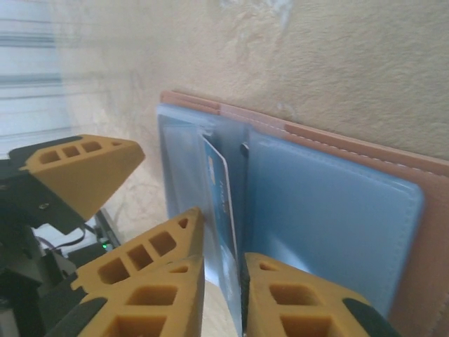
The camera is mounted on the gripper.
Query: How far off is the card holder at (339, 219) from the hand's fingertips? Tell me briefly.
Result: The separation between the fingertips and the card holder at (339, 219) measures 0.041 metres.
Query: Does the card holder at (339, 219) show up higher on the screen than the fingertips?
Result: Yes.
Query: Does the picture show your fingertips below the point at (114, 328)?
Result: No.
